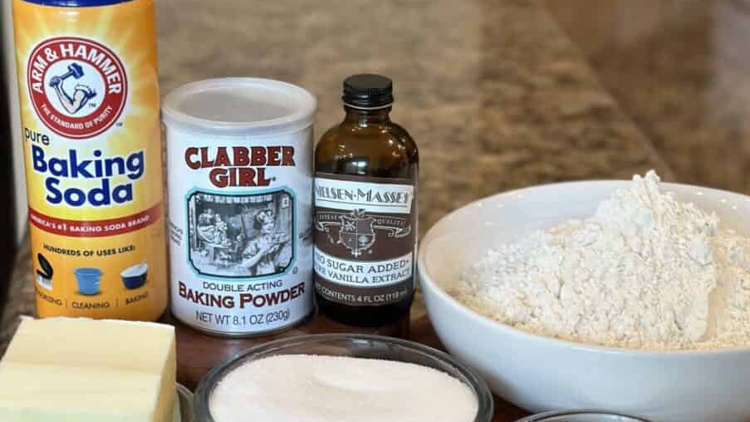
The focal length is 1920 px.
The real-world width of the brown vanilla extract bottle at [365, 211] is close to 5 cm.
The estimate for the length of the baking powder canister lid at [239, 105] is 7 cm.
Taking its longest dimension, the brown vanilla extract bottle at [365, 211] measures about 12 cm.
